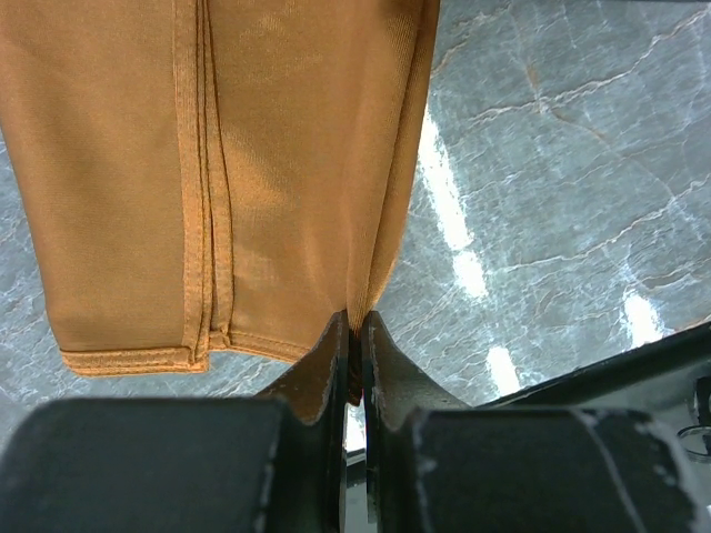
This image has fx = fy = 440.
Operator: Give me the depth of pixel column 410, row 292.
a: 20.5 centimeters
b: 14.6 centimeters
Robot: a
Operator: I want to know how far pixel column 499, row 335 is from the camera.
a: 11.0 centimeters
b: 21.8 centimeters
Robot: b
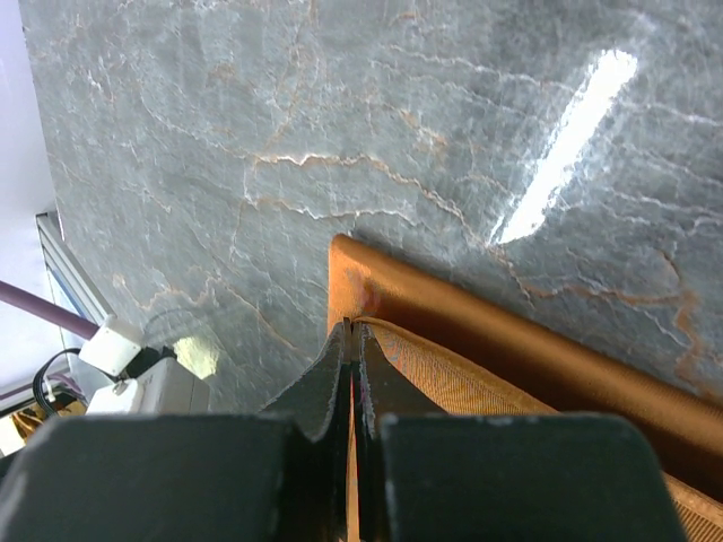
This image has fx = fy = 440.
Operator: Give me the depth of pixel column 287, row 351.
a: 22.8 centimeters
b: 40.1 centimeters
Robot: a
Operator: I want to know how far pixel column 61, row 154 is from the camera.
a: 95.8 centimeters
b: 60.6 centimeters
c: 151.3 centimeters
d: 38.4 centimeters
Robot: d
